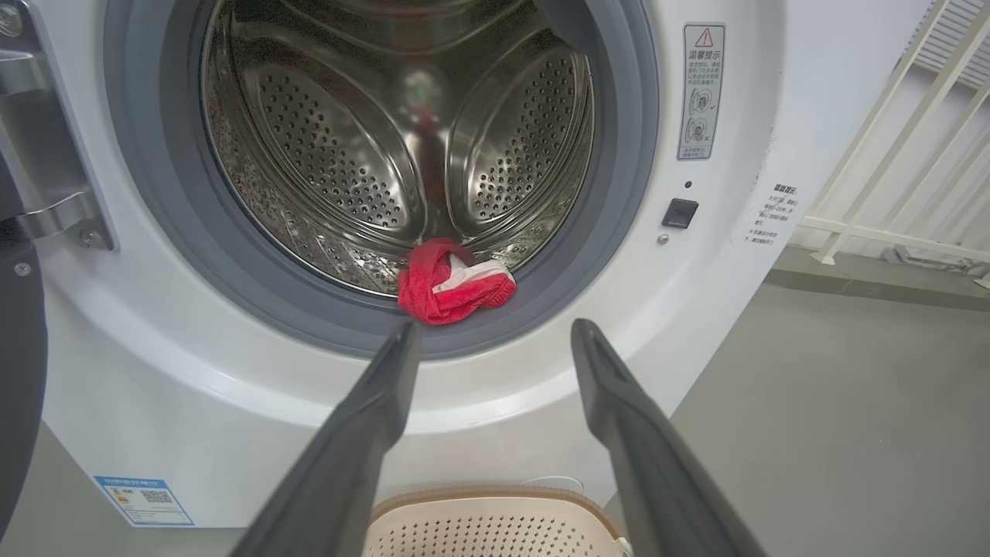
Prompt: Can I get the width of the red garment in centimetres? No need to be exact.
Response: 8 centimetres

Prompt: Estimate how far from the lens the red garment is. Measure in centimetres. No need to be exact.
Response: 33 centimetres

Prompt: Which one's further back, the white railing or the white washing machine?
Response: The white railing

